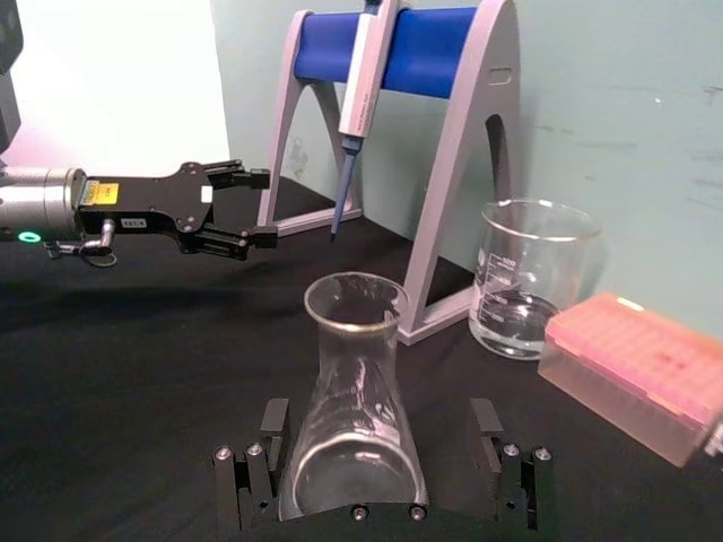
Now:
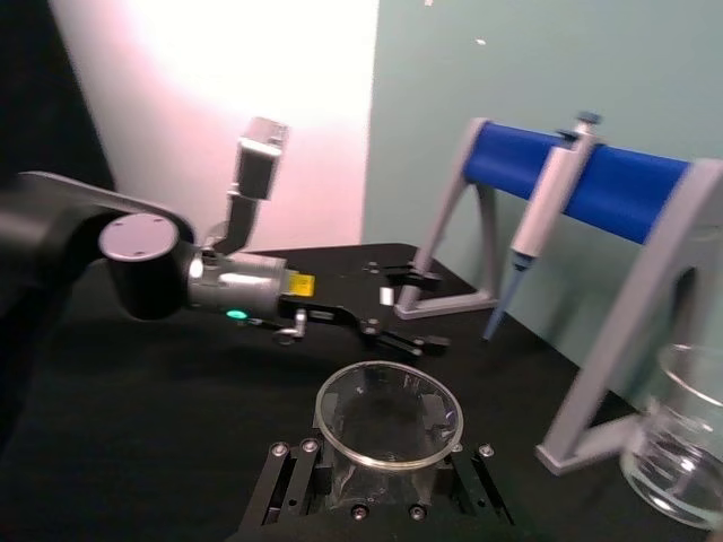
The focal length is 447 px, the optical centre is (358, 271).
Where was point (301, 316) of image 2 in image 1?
[107, 227]
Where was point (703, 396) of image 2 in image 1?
[519, 234]
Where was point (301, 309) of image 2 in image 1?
[107, 220]
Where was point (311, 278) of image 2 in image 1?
[114, 185]
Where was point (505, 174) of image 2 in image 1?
[329, 62]
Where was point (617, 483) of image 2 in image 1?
[464, 341]
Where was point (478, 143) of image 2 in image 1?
[302, 37]
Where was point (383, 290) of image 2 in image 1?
[203, 189]
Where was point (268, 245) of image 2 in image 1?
hidden
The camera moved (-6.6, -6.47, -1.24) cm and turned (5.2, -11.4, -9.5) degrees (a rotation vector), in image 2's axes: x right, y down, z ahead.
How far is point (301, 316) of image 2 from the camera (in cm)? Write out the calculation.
Same point in image 1: (107, 227)
Lens distortion: small
With the camera's turn undone = (107, 227) rotated by (-5.2, 11.4, 9.5) degrees = (221, 239)
Shift in x = 221 - 301 = -80 px
Pixels from centre = 221 - 358 = -137 px
Depth = (focal length × move right - pixels from centre × move ahead) / shift = (447 × (-6.6) - (-137) × (-1.24)) / (-80) = (-2950.2 - 169.88) / (-80) = -3120.08 / (-80) = 39.0 cm
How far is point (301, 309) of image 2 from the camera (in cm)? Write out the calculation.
Same point in image 1: (107, 220)
Lens distortion: small
With the camera's turn undone = (107, 220) rotated by (-5.2, 11.4, 9.5) degrees = (222, 233)
Shift in x = 222 - 301 = -79 px
Pixels from centre = 222 - 358 = -136 px
Depth = (focal length × move right - pixels from centre × move ahead) / shift = (447 × (-6.6) - (-136) × (-1.24)) / (-79) = (-2950.2 - 168.64) / (-79) = -3118.84 / (-79) = 39.5 cm
